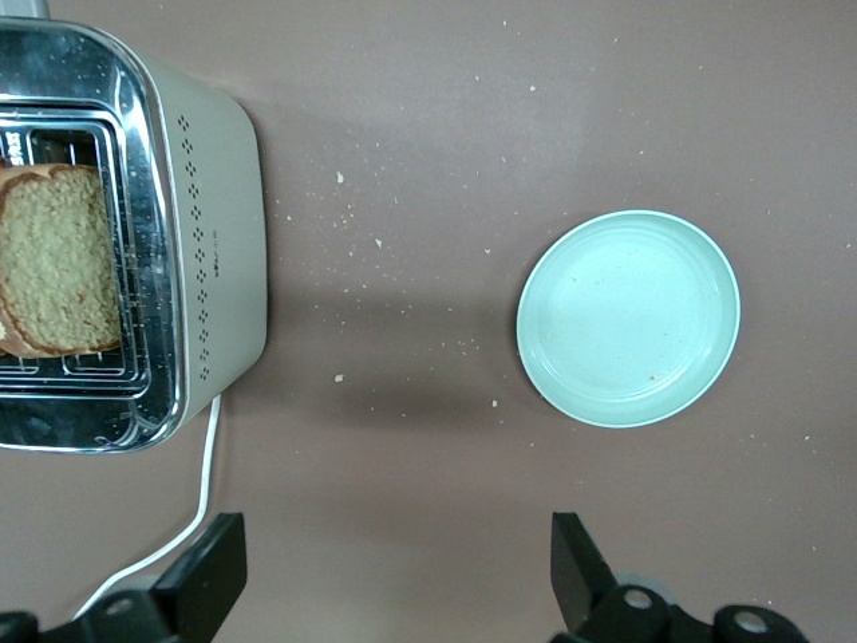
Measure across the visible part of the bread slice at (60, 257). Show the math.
Actual size: about 10.4 cm
Opposite edges: (60, 165), (60, 355)
Apparent size = 355 - 165 = 190 px
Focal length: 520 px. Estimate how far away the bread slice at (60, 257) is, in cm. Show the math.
Distance from the camera = focal length * actual size / apparent size = 520 * 10.4 / 190 = 28.5 cm
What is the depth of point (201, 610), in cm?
12.2
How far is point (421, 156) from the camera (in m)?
0.452
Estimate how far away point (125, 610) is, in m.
0.101
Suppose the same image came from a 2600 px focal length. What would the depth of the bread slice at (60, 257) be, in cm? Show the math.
Distance from the camera = focal length * actual size / apparent size = 2600 * 10.4 / 190 = 142.3 cm
